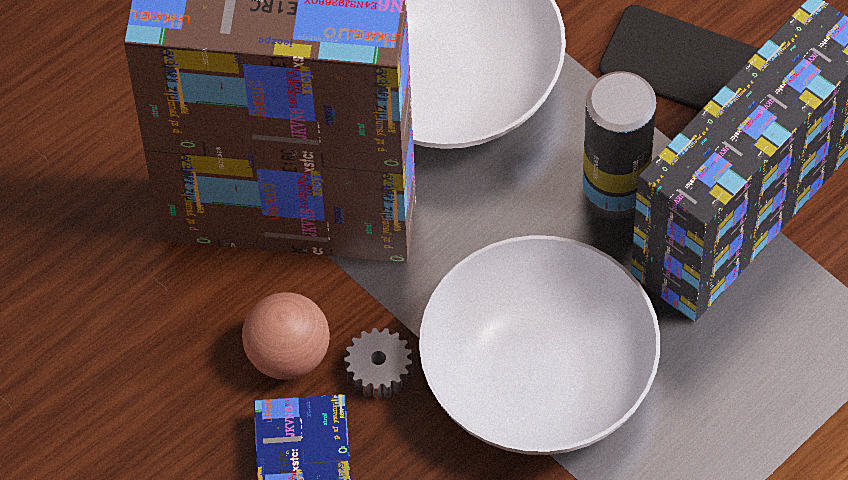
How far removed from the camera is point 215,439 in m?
2.59

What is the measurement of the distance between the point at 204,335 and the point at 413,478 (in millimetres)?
203

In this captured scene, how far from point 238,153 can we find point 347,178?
0.08 metres

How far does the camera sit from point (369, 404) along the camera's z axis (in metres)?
2.60

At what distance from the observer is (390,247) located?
8.660 ft

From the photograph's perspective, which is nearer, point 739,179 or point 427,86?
point 739,179

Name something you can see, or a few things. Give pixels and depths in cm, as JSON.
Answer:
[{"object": "phone", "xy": [674, 56], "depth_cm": 273.5}, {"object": "ball", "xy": [285, 335], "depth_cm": 256.3}]

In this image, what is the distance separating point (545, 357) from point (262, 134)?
293 mm

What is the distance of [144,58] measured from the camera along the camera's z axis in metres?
2.43

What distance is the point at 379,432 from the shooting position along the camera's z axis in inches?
102.10

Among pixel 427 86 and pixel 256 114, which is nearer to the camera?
pixel 256 114

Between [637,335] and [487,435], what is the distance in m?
0.14

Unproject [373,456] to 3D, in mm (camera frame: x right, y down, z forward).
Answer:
(-38, 165, 2584)

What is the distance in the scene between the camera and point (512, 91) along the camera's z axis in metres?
2.72

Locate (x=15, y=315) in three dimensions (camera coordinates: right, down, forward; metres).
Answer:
(-0.318, 0.059, 2.647)

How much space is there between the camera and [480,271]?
2614 millimetres

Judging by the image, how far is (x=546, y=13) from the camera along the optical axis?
2717mm
